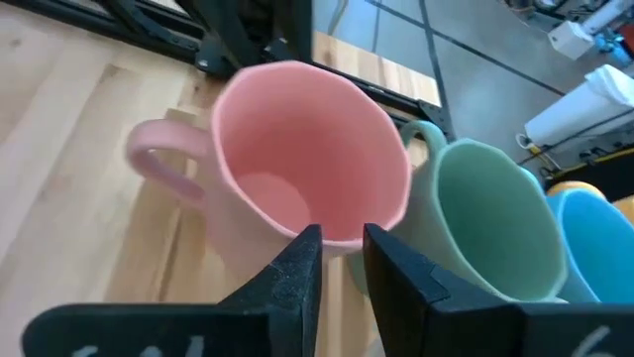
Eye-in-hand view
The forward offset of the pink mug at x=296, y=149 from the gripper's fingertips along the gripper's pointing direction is eight centimetres.
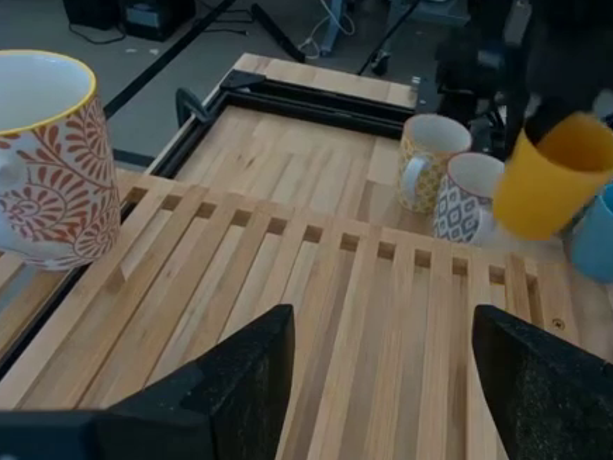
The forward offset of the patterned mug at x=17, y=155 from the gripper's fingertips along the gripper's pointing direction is eleven centimetres.
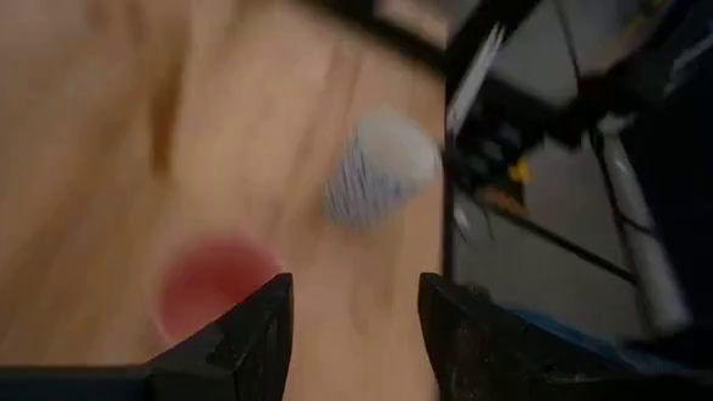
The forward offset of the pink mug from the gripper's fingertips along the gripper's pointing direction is fourteen centimetres.
